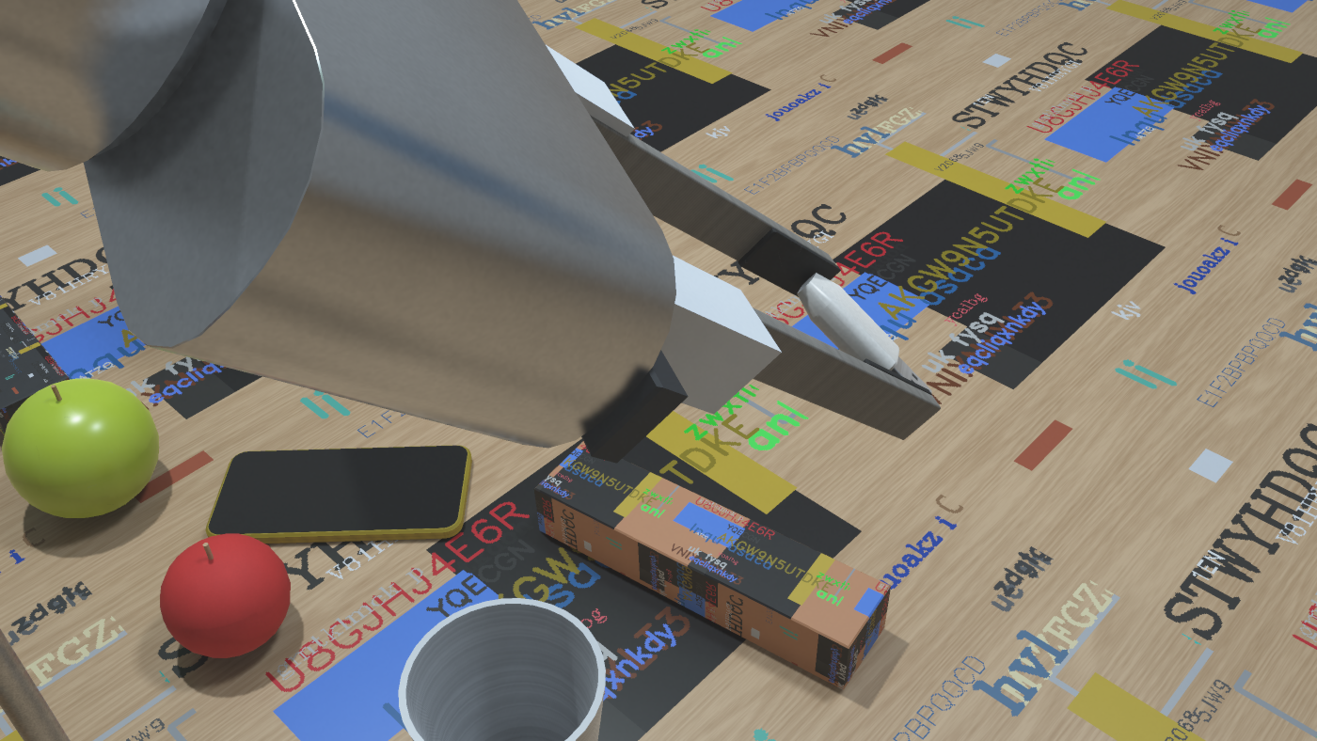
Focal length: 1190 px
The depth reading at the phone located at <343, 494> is sixty-nine centimetres.
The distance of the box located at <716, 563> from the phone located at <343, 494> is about twenty-three centimetres.
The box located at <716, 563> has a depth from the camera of sixty-one centimetres.
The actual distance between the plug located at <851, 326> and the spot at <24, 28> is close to eighteen centimetres.
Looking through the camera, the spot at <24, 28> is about eleven centimetres away.
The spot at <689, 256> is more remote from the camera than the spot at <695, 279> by seventy centimetres.
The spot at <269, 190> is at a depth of eleven centimetres.
